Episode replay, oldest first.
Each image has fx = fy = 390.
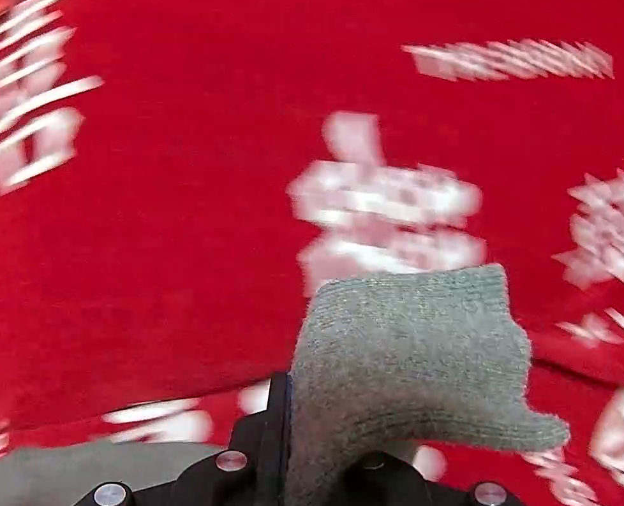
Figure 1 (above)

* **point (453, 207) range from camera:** 15.9 in
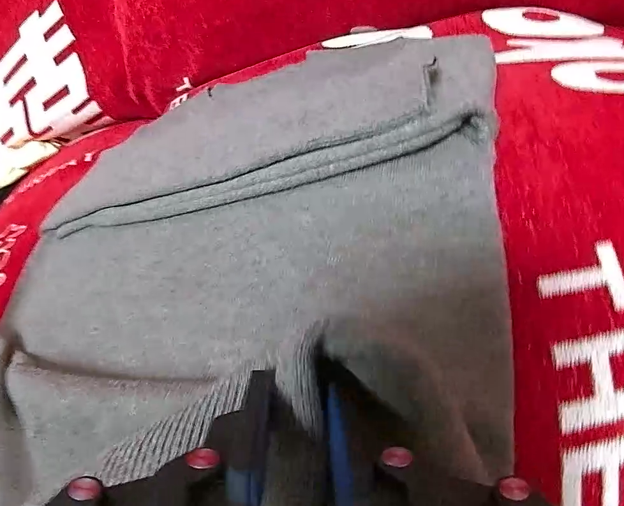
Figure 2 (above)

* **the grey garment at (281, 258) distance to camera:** 7.7 in
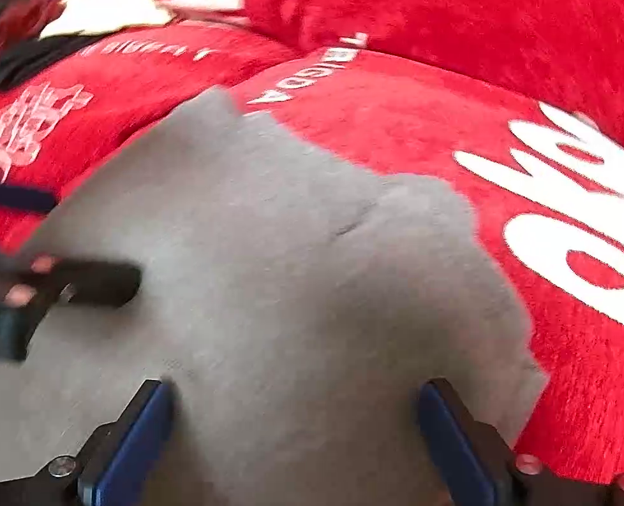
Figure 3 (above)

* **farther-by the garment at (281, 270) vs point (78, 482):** 3.2 in
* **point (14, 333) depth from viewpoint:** 3.0 in
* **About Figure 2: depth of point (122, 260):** 10.0 in
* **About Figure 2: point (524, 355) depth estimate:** 4.9 in
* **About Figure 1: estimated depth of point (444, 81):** 15.3 in
